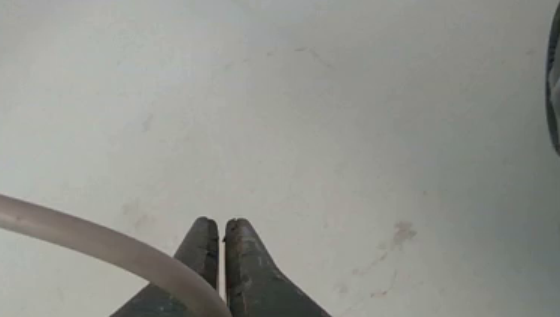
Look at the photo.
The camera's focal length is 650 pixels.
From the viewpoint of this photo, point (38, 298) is 0.346 m away.
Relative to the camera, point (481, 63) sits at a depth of 0.363 m.
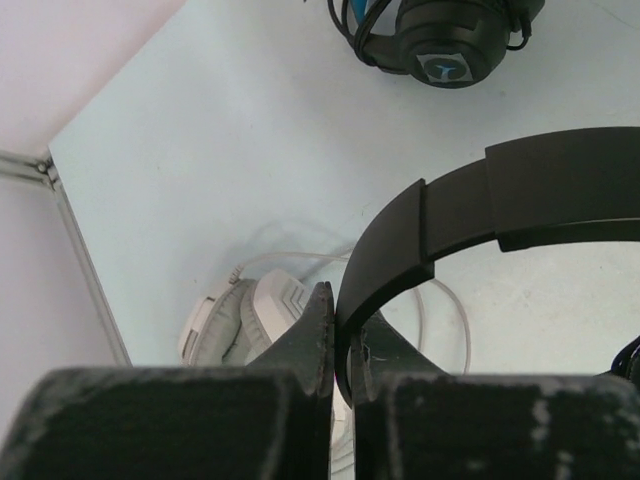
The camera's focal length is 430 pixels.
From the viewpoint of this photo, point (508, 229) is 0.070 m away.
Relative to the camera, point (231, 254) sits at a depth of 0.521 m.
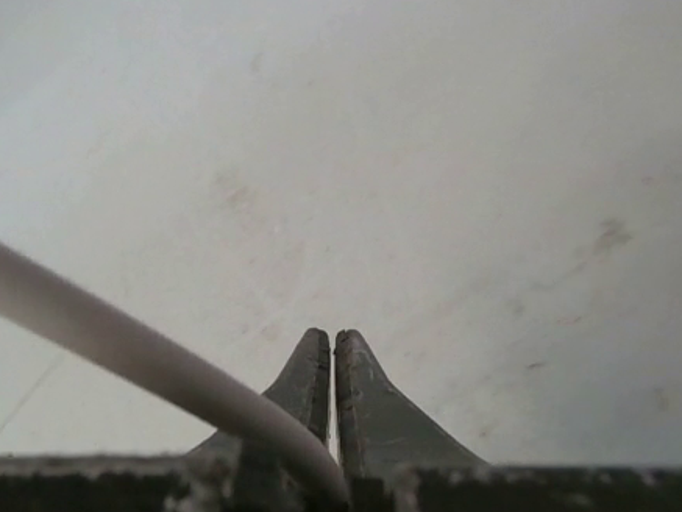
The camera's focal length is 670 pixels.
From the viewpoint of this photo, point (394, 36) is 0.287 m away.
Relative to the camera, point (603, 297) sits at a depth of 0.220 m.
